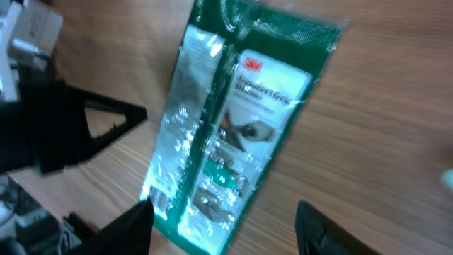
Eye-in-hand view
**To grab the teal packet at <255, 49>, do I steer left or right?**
right

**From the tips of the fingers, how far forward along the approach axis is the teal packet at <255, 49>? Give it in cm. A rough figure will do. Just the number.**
14

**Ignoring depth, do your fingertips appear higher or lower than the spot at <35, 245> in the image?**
higher

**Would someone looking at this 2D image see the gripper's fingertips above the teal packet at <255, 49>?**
no

